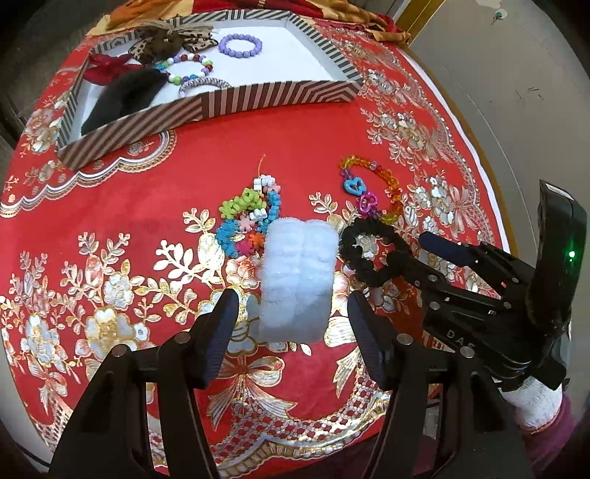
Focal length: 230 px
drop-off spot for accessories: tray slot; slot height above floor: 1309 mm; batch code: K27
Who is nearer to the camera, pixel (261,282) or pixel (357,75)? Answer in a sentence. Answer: Comparing pixel (261,282) with pixel (357,75), the nearer to the camera is pixel (261,282).
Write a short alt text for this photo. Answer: Black grippers reach over a red floral tablecloth holding colourful bracelets, hair ties and a shallow tray of accessories.
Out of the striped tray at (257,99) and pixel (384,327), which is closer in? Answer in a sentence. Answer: Of the striped tray at (257,99) and pixel (384,327), the one in front from the camera's view is pixel (384,327).
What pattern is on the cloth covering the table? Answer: The red cloth has gold and white flowers, leaves and bows, with scalloped borders.
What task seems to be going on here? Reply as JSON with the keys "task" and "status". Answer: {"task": "sorting hair ties and bracelets into a tray", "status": "in progress"}
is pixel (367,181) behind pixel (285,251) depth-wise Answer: yes
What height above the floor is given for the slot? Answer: 1309 mm
